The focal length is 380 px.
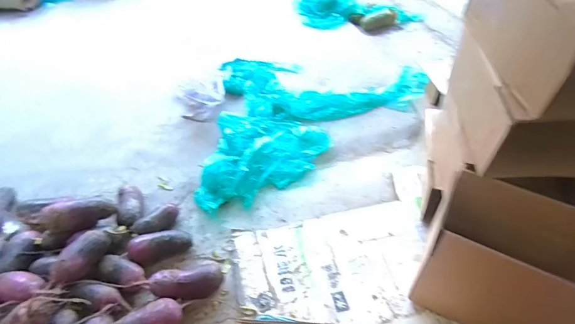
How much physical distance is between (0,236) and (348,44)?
1328 millimetres

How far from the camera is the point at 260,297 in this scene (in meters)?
0.780

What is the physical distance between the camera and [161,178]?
102.2 cm

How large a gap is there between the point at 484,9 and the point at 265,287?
65.9 cm

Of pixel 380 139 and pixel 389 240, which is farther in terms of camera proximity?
pixel 380 139

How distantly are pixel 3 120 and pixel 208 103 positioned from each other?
26.42 inches

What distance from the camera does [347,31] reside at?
1.599 meters

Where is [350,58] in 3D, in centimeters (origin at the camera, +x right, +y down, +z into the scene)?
(25.9, -42.4, 155.2)

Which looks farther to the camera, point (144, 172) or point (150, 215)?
point (144, 172)

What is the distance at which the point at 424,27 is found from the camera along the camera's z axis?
1.679m

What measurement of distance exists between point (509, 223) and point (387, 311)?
307 millimetres

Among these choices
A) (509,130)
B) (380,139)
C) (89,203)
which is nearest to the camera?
(509,130)

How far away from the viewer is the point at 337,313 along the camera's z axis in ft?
2.482

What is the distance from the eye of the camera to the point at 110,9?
1.829 m

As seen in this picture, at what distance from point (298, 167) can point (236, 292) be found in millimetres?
381

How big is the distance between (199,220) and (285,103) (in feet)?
1.534

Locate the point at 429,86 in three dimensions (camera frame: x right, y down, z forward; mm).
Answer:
(480, -254, 1281)

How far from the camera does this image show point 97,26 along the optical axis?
1793mm

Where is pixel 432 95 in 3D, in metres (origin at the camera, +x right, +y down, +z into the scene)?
(0.481, -0.221, 1.252)

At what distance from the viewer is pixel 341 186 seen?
993 mm

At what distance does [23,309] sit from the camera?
0.650m

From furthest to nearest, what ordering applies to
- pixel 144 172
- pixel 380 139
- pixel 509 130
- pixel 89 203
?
pixel 380 139, pixel 144 172, pixel 89 203, pixel 509 130

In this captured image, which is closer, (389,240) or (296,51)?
(389,240)
